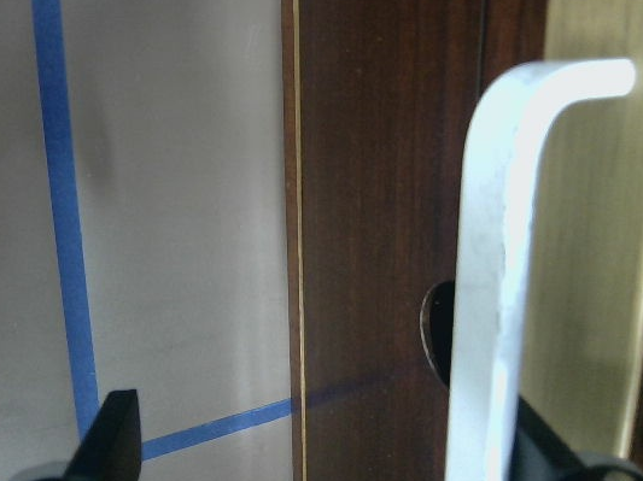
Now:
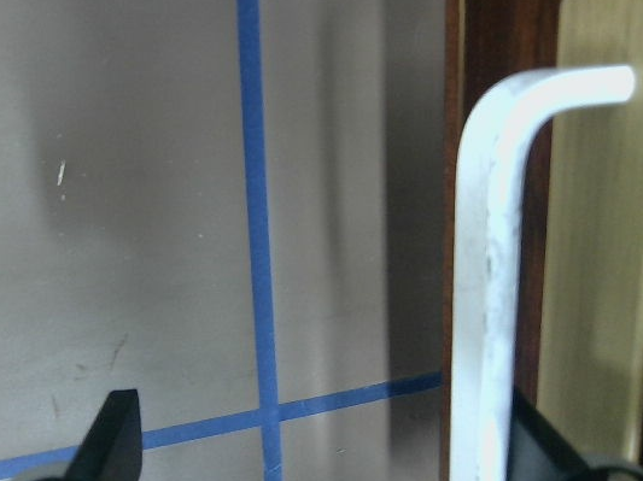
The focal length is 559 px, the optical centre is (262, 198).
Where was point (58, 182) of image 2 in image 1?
out of view
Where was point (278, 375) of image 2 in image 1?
hidden
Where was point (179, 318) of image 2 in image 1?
out of view
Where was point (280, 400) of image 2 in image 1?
hidden
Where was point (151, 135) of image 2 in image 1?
out of view
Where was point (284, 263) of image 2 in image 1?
[104, 294]
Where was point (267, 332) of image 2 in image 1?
[86, 373]
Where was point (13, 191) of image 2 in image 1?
out of view
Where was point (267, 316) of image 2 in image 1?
[85, 355]
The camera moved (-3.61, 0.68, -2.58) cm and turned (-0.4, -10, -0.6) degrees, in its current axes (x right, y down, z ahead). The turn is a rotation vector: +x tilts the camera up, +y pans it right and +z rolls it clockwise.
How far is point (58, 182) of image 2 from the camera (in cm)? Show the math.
Same point in image 1: out of view, so can't triangulate
Estimated depth ≈ 23.6 cm
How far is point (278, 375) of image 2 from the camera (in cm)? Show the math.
Same point in image 1: hidden, so can't triangulate
Estimated depth ≈ 28.7 cm
